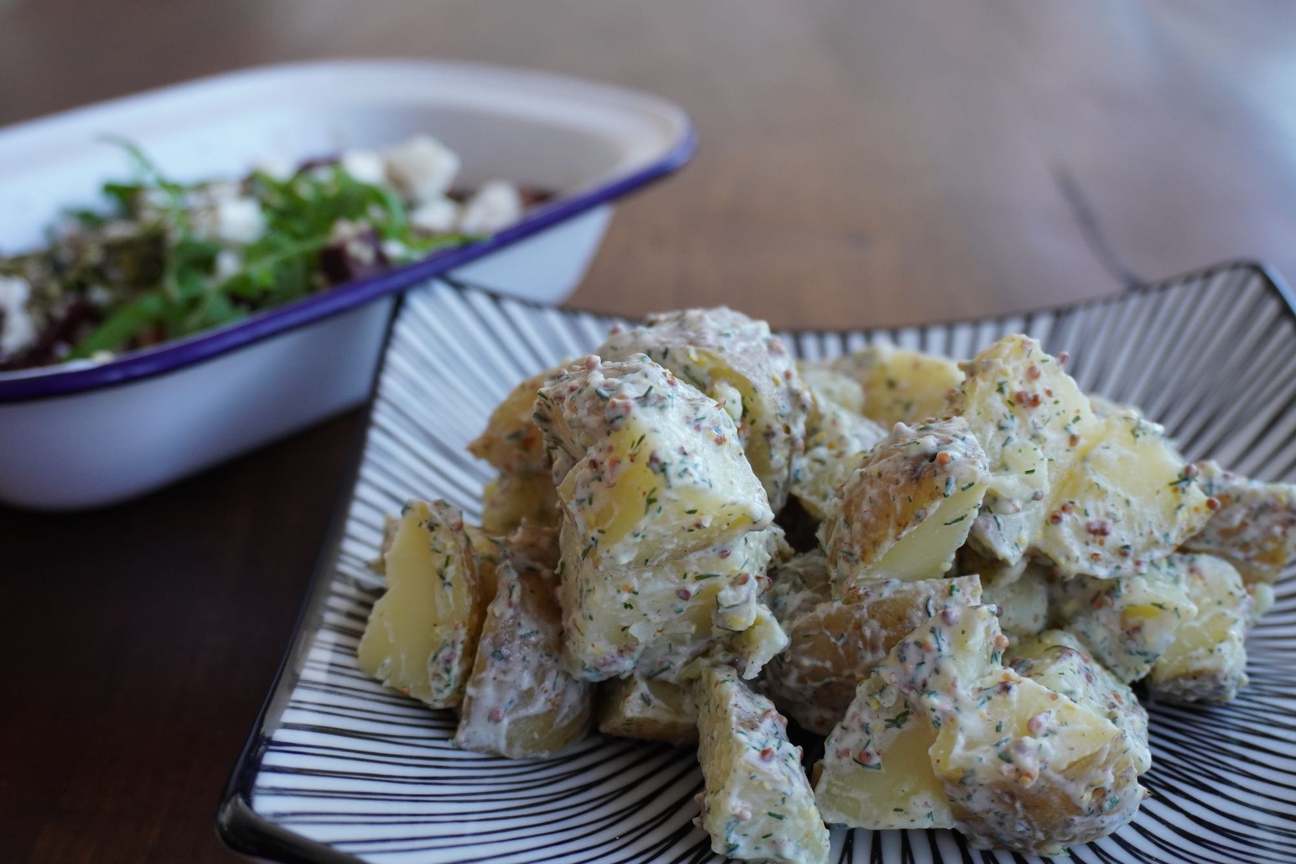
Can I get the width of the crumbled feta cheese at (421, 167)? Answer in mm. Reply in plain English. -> In reality, the crumbled feta cheese at (421, 167) is 21 mm wide.
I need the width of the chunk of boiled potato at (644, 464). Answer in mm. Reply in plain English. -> The width across the chunk of boiled potato at (644, 464) works out to 41 mm.
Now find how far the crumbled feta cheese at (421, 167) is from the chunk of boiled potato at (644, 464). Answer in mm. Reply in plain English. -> The distance from the chunk of boiled potato at (644, 464) to the crumbled feta cheese at (421, 167) is 264 mm.
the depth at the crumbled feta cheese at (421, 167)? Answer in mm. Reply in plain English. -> The distance between the lens and the crumbled feta cheese at (421, 167) is 499 mm.
